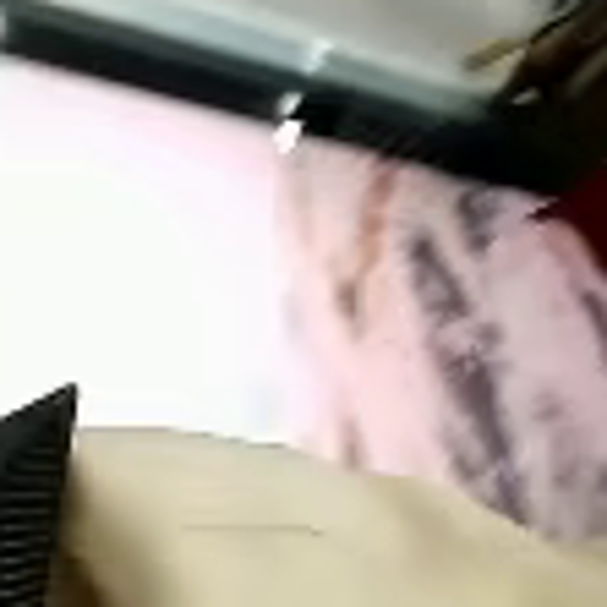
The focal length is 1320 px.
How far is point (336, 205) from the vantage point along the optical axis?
2.916 ft

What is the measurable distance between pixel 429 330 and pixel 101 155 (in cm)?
24.2

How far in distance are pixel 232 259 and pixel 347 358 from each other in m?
0.09

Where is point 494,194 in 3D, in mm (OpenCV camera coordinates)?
(146, -84, 1002)

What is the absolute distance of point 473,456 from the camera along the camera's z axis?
0.81 meters

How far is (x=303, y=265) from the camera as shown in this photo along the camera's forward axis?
83.2 centimetres

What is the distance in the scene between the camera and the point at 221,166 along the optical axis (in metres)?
0.84

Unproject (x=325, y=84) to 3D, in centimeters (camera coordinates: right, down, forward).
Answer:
(1.6, -16.2, 96.6)

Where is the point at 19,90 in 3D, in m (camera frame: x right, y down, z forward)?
(-0.168, -0.126, 0.775)

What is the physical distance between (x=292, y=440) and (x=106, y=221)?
164 millimetres

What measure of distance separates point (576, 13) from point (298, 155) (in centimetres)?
31.2

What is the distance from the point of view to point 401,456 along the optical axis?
780 mm

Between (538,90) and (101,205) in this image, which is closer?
(101,205)

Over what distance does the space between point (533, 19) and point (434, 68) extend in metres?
0.10

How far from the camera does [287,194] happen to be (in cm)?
86.6

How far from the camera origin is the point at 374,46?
1.04m

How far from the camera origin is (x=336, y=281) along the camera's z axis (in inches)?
33.10

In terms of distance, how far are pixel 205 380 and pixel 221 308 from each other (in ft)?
0.19

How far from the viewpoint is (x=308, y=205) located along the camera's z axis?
0.87m
